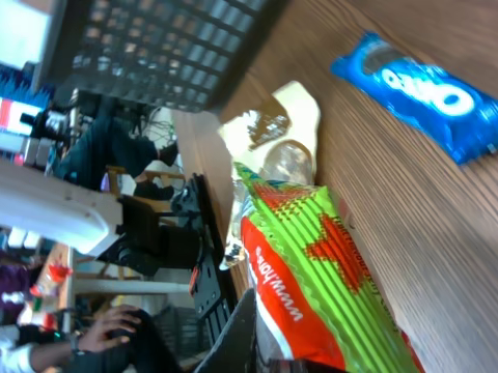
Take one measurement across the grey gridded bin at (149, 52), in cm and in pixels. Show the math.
True size ≈ 28.0 cm
Edge pixels: (42, 55), (246, 55)
Size in pixels = 246 - 42 = 204 px
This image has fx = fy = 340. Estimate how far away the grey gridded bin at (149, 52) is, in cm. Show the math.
Depth = focal length · true size / size in pixels = 340 · 28.0 / 204 = 46.7 cm
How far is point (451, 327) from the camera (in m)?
0.248
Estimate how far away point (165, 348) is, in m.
1.059
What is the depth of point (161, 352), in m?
1.036
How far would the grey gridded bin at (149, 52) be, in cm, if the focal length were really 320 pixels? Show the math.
Depth = focal length · true size / size in pixels = 320 · 28.0 / 204 = 43.9 cm
